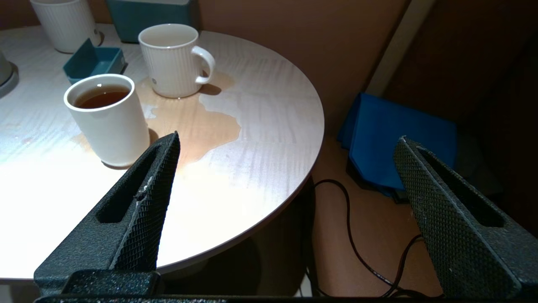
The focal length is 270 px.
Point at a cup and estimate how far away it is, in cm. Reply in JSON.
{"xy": [172, 53], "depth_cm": 40.9}
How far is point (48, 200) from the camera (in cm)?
31.9
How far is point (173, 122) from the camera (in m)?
0.429
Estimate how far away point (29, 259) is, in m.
0.270
